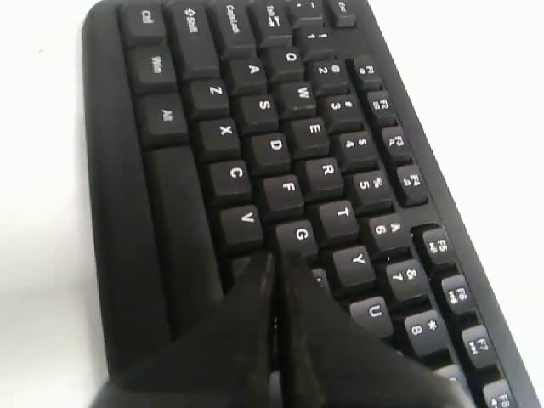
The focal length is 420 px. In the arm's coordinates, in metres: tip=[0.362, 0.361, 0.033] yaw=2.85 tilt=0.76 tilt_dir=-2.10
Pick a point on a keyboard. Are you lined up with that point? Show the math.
Keyboard: at (253, 127)
Where the gripper would land if lowered straight down: (256, 312)
Offset right in the image ≈ -0.003 m
Offset up in the image ≈ 0.074 m
Image right, in the arm's axes = (cos(yaw), sin(yaw)) = (cos(2.85), sin(2.85)) = (-0.958, 0.287)
Image up, in the arm's axes = (-sin(yaw), cos(yaw)) = (-0.287, -0.958)
Move = offset right × image right + offset up × image up = -0.003 × (-0.958, 0.287) + 0.074 × (-0.287, -0.958) = (-0.018, -0.072) m
Goal = tip + move = (0.362, 0.361) + (-0.018, -0.072) = (0.344, 0.289) m
Length of the move = √((-0.018)² + (-0.072)²) = 0.074 m
Lined up (within 0.02 m)? 0.074 ≥ 0.02, so no
